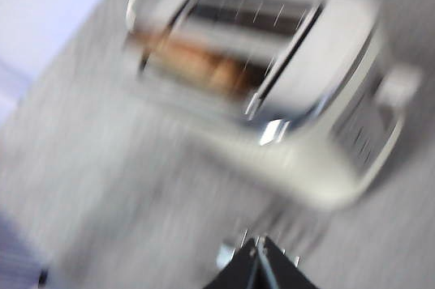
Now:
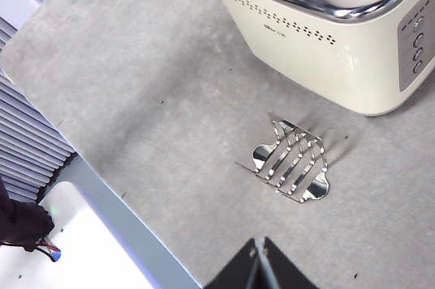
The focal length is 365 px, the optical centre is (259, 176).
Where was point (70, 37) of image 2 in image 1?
[39, 139]
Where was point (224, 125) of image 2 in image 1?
[188, 222]
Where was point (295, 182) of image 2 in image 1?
hidden
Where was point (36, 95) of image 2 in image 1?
[7, 203]
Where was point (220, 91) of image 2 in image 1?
[182, 184]
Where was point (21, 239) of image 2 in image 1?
out of view
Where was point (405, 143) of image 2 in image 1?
[376, 232]
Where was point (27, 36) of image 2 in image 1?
[1, 140]
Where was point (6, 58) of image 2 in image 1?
out of view
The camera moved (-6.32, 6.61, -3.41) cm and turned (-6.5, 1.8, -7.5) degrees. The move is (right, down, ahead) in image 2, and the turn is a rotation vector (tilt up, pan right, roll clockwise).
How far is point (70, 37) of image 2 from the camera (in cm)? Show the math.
Match in image 1: (39, 139)
Lens distortion: small
With the camera's turn undone = (39, 139) rotated by (6.5, -1.8, 7.5) degrees = (28, 65)
Shift in x = 28 − 70 = -42 px
Pixels from centre = 28 − 259 = -231 px
Depth = (focal length × move right − pixels from centre × move ahead) ÷ shift = (365 × (-6.32) − (-231) × (-3.41)) ÷ (-42) = (-2306.8 − 787.71) ÷ (-42) = -3094.51 ÷ (-42) = 73.7 cm
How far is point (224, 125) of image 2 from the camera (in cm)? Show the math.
Match in image 1: (188, 222)
Lens distortion: small
With the camera's turn undone = (188, 222) rotated by (6.5, -1.8, 7.5) degrees = (174, 170)
Shift in x = 174 − 224 = -50 px
Pixels from centre = 174 − 259 = -85 px
Depth = (focal length × move right − pixels from centre × move ahead) ÷ shift = (365 × (-6.32) − (-85) × (-3.41)) ÷ (-50) = (-2306.8 − 289.85) ÷ (-50) = -2596.65 ÷ (-50) = 51.9 cm
